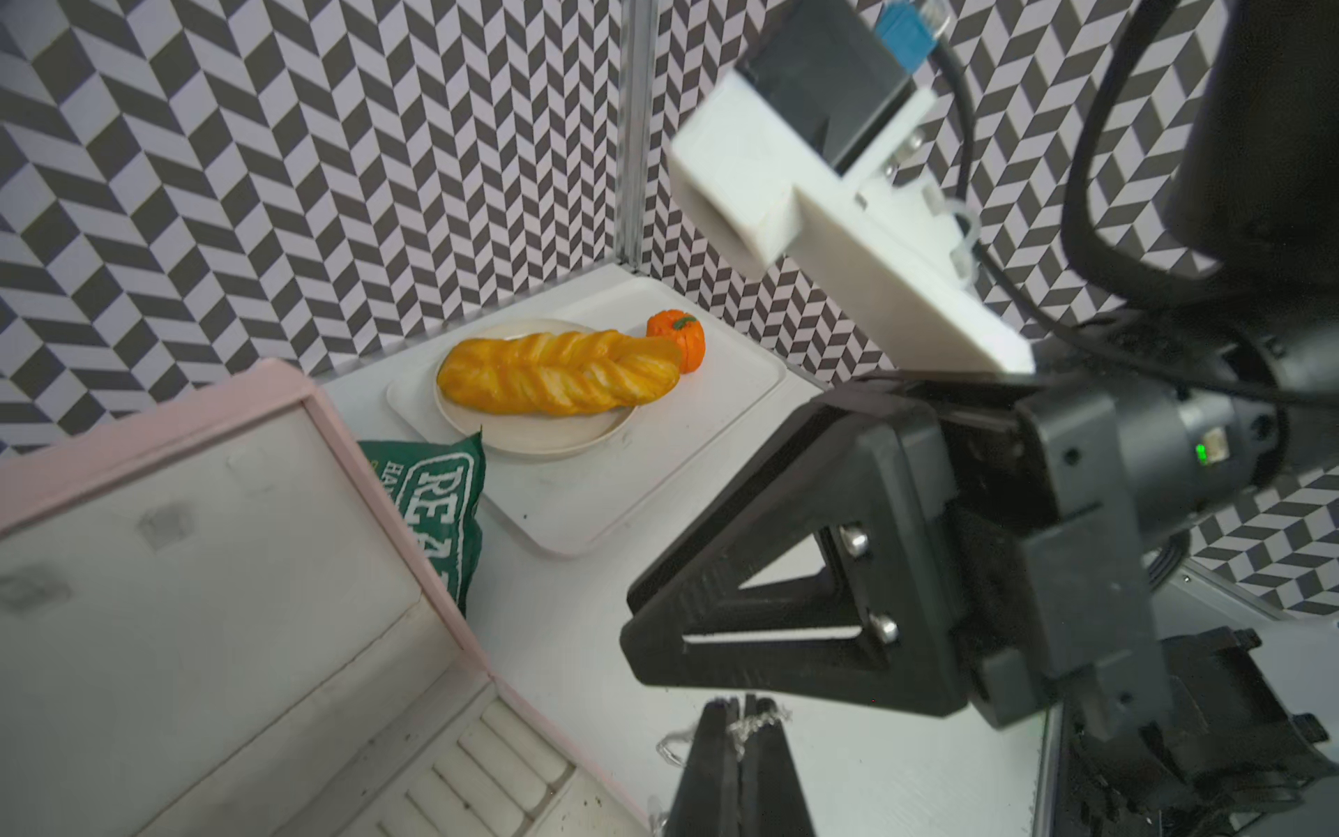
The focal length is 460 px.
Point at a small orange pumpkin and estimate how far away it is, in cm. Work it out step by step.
Pixel: (671, 323)
Endpoints: (658, 313), (702, 359)
Span in the image = sqrt((702 - 658)^2 + (359 - 313)^2) = 64 px
Real span: about 7.1 cm
Distance from the camera = focal length * real span / span in the image = 460 * 7.1 / 64 = 51.0 cm
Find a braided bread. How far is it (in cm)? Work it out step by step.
Pixel: (574, 373)
Endpoints: (436, 378), (678, 370)
Span in the image = sqrt((678 - 436)^2 + (378 - 370)^2) = 242 px
Real span: about 23.9 cm
Distance from the camera = focal length * real span / span in the image = 460 * 23.9 / 242 = 45.4 cm
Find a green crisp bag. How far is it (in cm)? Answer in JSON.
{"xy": [429, 478], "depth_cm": 38.1}
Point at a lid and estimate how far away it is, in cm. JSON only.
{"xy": [216, 570], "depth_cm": 15.5}
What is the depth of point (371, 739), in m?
0.233
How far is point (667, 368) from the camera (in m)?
0.473
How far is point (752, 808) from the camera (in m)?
0.062
